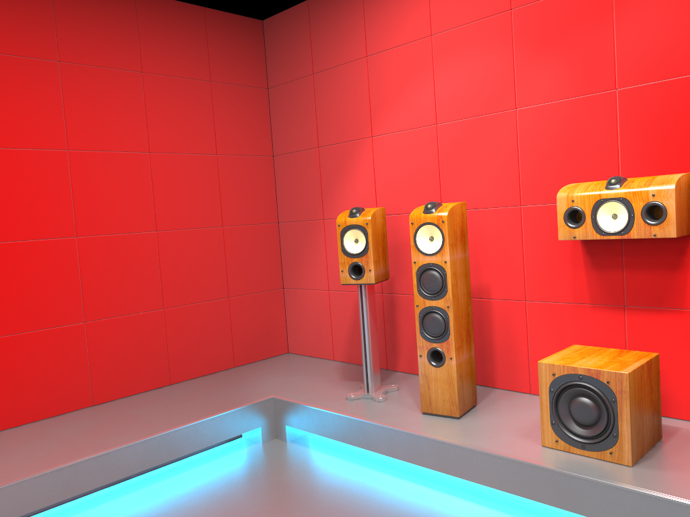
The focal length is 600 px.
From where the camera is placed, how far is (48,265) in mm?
3346

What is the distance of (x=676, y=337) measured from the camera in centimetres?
265

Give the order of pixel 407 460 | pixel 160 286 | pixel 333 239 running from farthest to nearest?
pixel 333 239, pixel 160 286, pixel 407 460

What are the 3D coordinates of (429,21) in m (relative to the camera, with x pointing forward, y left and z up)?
(3.39, -0.48, 1.35)

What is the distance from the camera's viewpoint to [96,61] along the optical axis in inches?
139

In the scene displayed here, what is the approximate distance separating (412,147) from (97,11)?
2036mm

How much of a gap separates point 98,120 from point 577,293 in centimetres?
285

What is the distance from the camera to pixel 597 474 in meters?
2.19

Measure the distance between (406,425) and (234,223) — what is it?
80.4 inches

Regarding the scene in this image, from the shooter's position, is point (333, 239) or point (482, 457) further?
point (333, 239)

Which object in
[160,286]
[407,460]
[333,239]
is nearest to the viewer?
[407,460]

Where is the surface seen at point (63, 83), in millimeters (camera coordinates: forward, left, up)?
(3408, 1604, 997)

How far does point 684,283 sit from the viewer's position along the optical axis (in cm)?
260

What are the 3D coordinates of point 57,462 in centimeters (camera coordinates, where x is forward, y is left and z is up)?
(268, 129, -92)

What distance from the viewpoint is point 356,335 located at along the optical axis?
4052 mm

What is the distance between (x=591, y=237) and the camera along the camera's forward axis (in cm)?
264

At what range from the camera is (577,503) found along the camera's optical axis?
221 cm

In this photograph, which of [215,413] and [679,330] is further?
[215,413]

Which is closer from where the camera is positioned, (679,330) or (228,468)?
(679,330)

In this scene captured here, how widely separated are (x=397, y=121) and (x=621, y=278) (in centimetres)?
158

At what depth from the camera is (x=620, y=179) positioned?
2.56m

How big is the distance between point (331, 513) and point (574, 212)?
1.72 metres

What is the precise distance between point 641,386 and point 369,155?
2136 mm
